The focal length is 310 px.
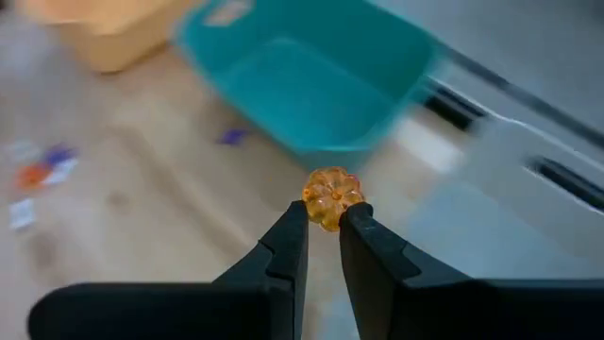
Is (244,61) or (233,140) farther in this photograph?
(244,61)

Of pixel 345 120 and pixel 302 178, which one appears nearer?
pixel 302 178

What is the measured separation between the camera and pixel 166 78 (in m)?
0.339

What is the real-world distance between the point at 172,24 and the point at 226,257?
0.893ft

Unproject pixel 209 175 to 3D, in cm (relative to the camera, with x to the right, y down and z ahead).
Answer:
(-8.2, 0.6, 28.0)

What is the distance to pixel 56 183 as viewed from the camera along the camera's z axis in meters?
0.280

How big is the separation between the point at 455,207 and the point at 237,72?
9.96 inches

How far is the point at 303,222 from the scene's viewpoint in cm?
8.7

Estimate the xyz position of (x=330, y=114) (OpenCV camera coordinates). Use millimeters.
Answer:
(32, -54, 304)

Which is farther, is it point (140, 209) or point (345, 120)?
point (345, 120)

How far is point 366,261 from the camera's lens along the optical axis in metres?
0.077

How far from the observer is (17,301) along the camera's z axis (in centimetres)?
23.3

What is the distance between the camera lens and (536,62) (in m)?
1.280

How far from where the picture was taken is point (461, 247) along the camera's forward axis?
0.241m

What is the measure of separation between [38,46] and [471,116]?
1.644ft

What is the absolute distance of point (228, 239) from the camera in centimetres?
25.2

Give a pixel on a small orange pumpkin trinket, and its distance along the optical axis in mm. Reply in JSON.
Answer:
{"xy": [332, 196], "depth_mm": 107}

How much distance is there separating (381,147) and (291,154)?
0.282 feet
